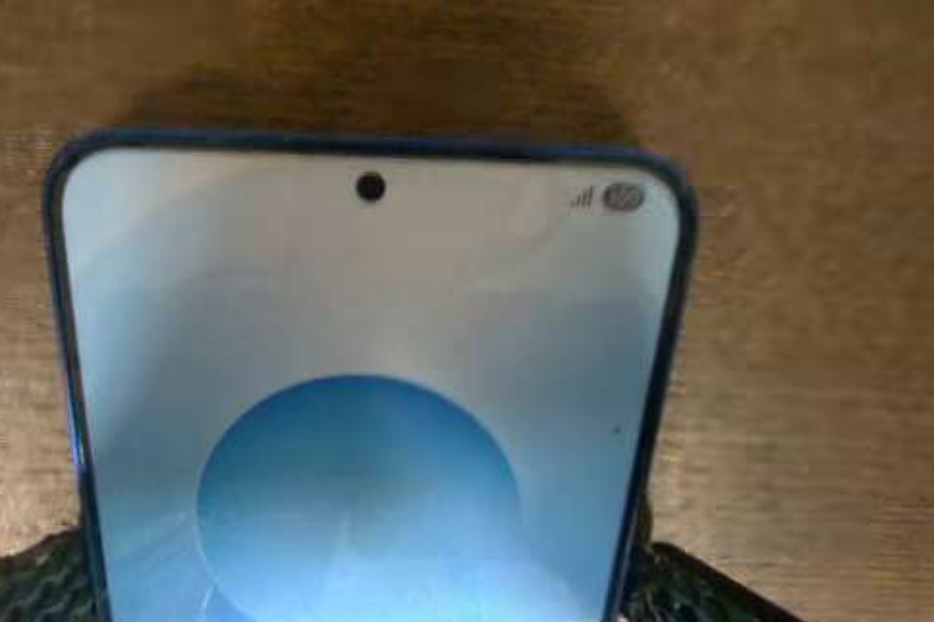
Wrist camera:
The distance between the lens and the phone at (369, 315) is 0.07 m.
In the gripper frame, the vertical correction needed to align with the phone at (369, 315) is 0.04 m up.
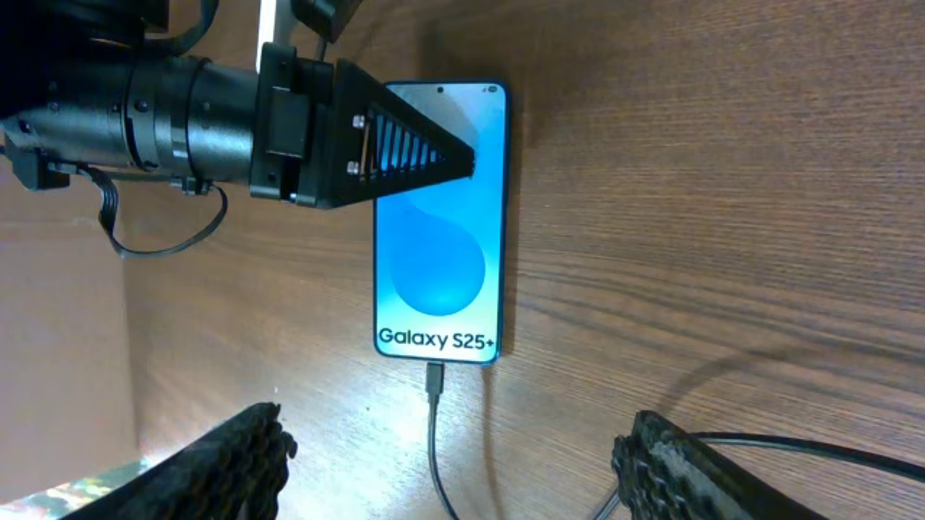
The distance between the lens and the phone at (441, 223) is 0.27 m.
